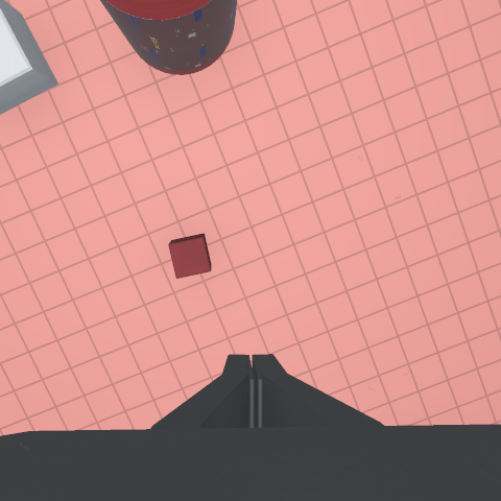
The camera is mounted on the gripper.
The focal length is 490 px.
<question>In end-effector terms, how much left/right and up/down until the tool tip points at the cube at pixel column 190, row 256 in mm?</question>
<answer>Left by 26 millimeters; up by 18 millimeters.</answer>
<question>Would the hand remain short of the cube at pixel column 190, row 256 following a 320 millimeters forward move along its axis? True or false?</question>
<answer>False.</answer>
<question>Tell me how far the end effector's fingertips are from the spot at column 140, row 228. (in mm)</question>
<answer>~195 millimeters.</answer>
